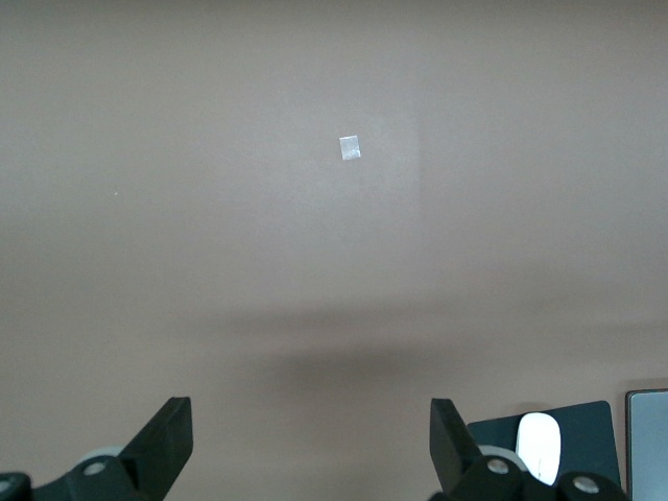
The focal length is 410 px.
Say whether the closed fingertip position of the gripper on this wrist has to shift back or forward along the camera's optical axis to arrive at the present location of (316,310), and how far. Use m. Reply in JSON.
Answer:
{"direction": "forward", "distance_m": 0.396}

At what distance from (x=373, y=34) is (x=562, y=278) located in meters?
0.413

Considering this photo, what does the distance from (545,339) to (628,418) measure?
0.525ft

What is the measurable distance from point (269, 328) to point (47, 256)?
0.327 meters

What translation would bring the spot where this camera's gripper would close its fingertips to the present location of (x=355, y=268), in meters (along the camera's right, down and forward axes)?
(0.035, -0.044, 0.390)

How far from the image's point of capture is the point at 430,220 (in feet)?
1.792

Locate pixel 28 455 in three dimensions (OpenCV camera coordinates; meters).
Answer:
(-0.450, 0.293, 0.587)

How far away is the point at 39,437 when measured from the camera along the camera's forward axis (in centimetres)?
58.4

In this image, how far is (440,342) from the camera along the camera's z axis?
561mm

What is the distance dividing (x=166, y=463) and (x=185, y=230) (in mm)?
463

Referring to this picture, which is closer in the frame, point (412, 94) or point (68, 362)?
point (412, 94)

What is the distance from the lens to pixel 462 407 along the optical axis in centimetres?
56.8

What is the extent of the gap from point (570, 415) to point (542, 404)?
0.134 feet

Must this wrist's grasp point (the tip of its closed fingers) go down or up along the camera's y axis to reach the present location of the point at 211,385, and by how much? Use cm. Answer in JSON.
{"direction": "down", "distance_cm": 12.3}

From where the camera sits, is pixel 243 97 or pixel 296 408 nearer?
pixel 243 97

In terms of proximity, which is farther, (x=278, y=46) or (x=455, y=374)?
(x=455, y=374)

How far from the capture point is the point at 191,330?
0.566m

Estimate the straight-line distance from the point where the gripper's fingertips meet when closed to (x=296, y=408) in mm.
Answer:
440

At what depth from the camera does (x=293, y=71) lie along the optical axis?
53.1 centimetres

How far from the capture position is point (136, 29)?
529 millimetres

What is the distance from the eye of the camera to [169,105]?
53.8 centimetres

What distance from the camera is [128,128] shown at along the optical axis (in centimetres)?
54.2

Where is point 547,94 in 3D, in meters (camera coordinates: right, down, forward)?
(0.277, -0.212, 0.528)

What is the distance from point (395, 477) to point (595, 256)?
1.372ft

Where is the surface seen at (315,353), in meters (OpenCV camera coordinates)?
(-0.030, 0.137, 0.565)
